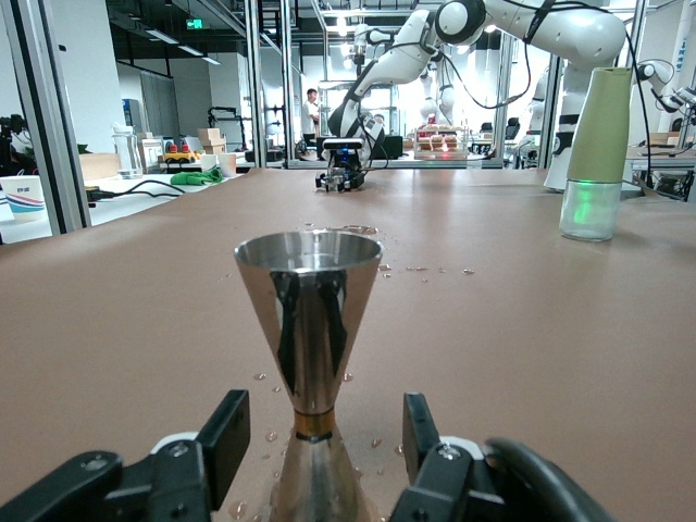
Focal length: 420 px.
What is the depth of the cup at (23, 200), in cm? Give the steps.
Actual size ≈ 8.8 cm
Edge pixels: (19, 176), (28, 221)
Apparent size = sqrt((28 - 19)^2 + (221 - 176)^2) = 46 px
Distance = focal length * actual size / apparent size = 420 * 8.8 / 46 = 80.3 cm
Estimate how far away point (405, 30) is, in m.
1.16
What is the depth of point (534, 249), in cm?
56.5
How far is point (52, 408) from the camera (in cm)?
24.4
